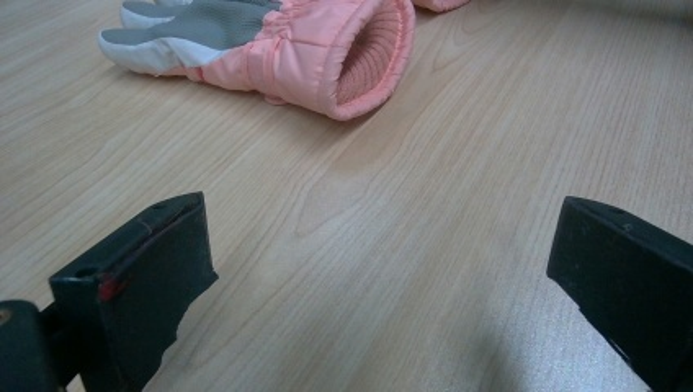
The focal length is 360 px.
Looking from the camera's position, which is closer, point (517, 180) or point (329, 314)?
point (329, 314)

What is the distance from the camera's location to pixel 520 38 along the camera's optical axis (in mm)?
221

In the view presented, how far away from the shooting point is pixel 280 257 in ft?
0.457

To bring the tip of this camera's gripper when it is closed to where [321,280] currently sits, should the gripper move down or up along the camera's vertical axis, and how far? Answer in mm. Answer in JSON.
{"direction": "down", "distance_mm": 24}

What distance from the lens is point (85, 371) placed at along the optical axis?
2.38 inches

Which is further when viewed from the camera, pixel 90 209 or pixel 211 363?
pixel 90 209

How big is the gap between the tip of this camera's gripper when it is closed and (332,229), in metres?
0.036

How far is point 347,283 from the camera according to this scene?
0.427 feet

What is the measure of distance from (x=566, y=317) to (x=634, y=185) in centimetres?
7.1

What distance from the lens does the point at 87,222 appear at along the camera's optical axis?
0.160 metres

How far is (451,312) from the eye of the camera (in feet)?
0.393

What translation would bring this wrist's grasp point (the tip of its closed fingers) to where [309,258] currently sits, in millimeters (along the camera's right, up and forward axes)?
(-24, -17, 24)

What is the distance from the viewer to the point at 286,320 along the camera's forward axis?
12.3cm

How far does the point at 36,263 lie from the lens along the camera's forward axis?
148 millimetres

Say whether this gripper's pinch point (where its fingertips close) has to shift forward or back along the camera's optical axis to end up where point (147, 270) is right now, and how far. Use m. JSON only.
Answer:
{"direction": "back", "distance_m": 0.046}

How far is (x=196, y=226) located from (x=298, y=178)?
0.081 metres

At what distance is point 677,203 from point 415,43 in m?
0.160

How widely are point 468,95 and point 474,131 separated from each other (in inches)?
1.13

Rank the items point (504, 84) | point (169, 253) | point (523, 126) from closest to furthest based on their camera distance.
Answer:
point (169, 253) < point (523, 126) < point (504, 84)

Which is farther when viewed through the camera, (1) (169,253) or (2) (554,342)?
(2) (554,342)

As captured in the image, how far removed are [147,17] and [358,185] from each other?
0.611 feet

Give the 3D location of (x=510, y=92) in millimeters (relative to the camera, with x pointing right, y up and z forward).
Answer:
(88, 56, 189)

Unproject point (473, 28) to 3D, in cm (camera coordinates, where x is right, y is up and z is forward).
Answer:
(8.3, 11.1, 23.2)

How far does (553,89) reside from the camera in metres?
0.187

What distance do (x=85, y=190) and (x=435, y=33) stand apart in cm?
22.2

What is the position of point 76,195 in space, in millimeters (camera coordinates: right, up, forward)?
(-132, 1, 172)

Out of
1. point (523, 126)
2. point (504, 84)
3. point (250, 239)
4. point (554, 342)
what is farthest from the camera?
point (504, 84)
